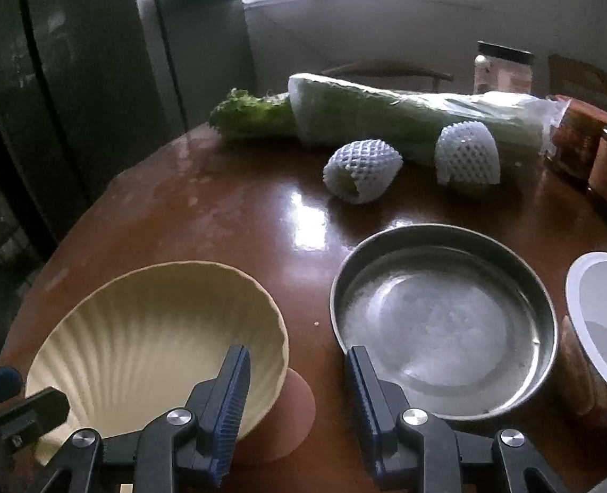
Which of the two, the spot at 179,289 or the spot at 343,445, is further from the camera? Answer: spot at 179,289
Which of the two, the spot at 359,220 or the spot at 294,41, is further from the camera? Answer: spot at 294,41
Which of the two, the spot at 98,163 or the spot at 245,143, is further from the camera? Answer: spot at 98,163
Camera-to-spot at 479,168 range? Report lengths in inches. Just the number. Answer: 9.6
